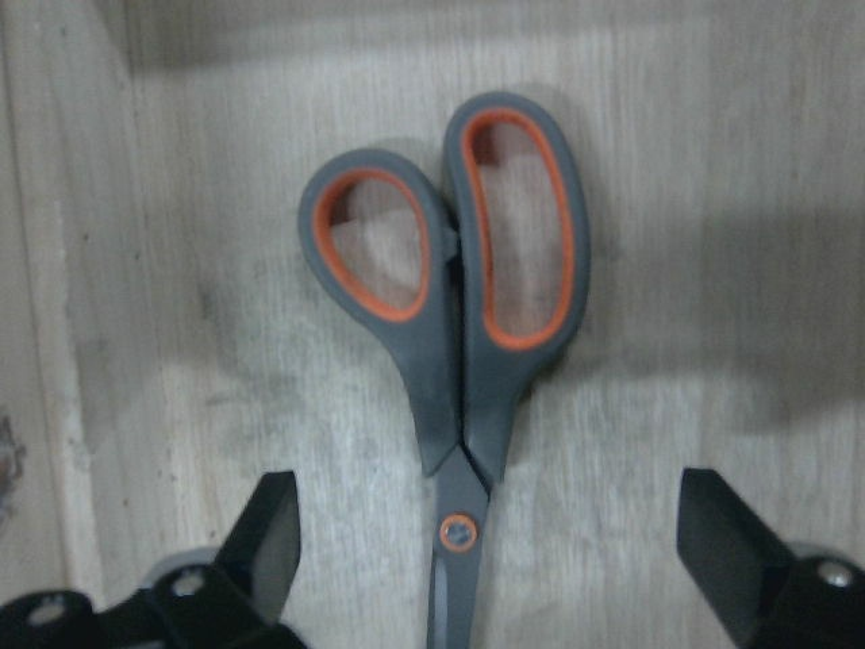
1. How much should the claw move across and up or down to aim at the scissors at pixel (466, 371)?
0.2 inches left, then 0.9 inches up
